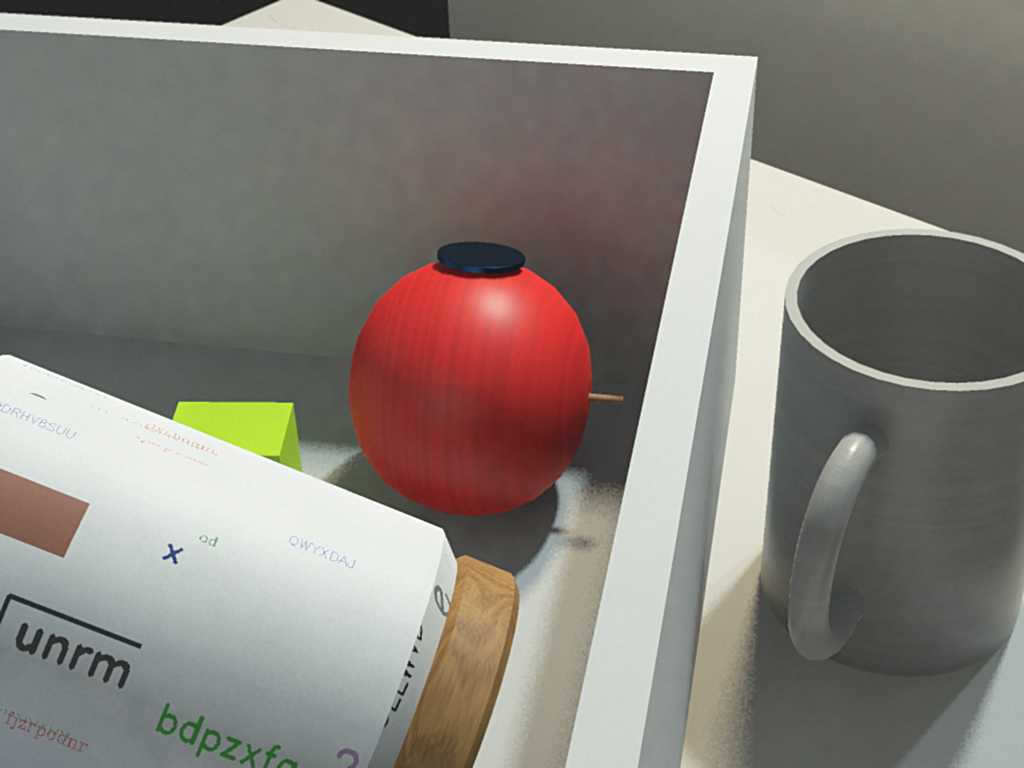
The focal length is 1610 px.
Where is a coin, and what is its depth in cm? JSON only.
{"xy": [481, 257], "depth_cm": 46.8}
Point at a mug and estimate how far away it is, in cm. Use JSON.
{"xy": [912, 445], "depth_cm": 39.3}
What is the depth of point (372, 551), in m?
0.329
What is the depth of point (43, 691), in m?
0.306
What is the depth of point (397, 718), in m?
0.314
